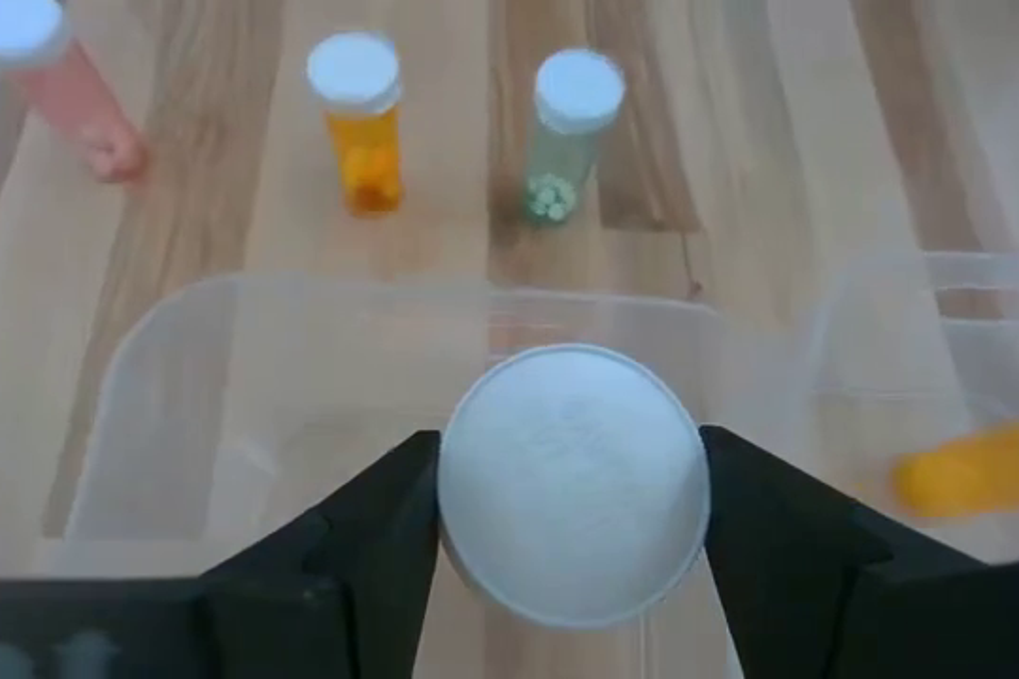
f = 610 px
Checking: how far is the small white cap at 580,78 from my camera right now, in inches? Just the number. 7.1
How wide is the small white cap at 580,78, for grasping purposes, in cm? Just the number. 2.6
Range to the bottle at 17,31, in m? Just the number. 0.170
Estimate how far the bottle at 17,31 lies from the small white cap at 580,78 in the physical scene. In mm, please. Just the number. 160
